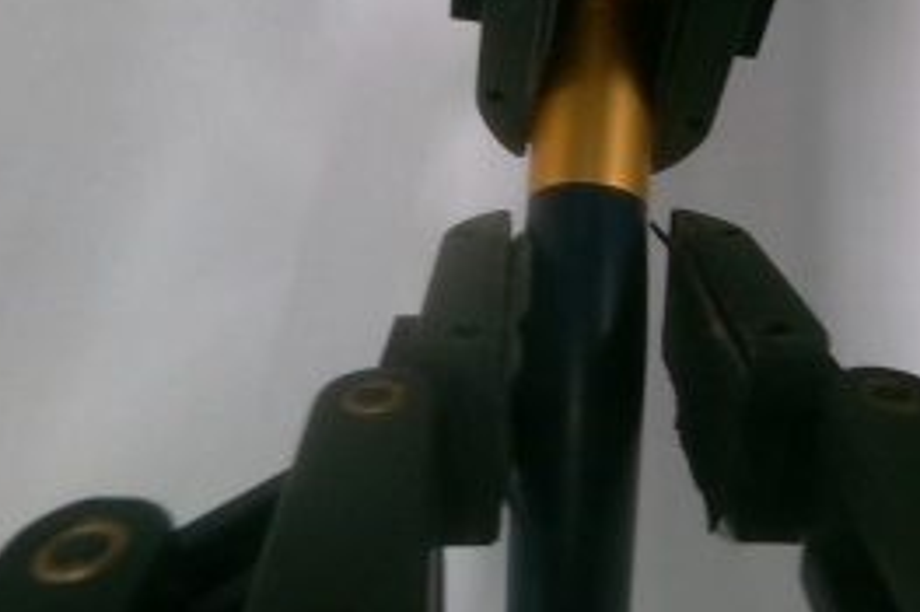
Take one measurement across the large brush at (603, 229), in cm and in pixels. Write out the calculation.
Real size ≈ 1.4 cm
Edges: (530, 224), (645, 233)
Apparent size = √((645 - 530)² + (233 - 224)²) = 115 px
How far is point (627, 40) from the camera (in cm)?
9.7
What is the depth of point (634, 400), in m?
0.085
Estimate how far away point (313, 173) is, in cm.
16.8
